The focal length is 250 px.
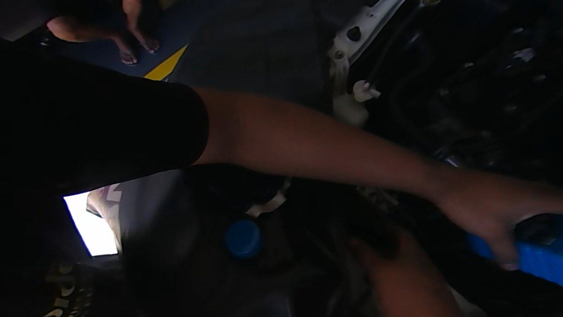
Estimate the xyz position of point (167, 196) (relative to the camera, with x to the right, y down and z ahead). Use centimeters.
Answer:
(-14.7, 4.9, 31.5)

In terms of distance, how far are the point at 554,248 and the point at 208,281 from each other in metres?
0.36

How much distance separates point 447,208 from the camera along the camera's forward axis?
284 mm

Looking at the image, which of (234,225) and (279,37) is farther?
(279,37)

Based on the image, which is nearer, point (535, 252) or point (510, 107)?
point (535, 252)

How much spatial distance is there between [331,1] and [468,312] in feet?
2.02

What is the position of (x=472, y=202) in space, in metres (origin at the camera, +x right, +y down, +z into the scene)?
(0.203, 0.047, 0.270)

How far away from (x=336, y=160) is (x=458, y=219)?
15.2 cm

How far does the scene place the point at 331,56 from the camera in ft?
1.49

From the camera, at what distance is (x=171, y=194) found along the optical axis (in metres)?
0.31

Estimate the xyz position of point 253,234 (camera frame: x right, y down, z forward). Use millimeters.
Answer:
(-32, 85, 279)

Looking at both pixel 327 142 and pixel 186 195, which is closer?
pixel 327 142

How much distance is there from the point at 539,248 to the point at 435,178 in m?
0.12

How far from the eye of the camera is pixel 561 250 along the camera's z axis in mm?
252

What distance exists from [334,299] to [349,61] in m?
0.40

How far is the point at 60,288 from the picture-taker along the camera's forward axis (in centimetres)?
17.3

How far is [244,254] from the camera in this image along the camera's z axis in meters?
0.27

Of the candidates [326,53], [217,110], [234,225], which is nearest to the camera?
[217,110]

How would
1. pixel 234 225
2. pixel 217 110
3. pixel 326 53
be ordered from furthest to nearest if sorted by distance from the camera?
1. pixel 326 53
2. pixel 234 225
3. pixel 217 110

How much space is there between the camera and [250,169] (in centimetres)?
30.3

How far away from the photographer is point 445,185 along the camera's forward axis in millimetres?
274

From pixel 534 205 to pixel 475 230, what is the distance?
59mm

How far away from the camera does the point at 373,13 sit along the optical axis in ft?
1.64
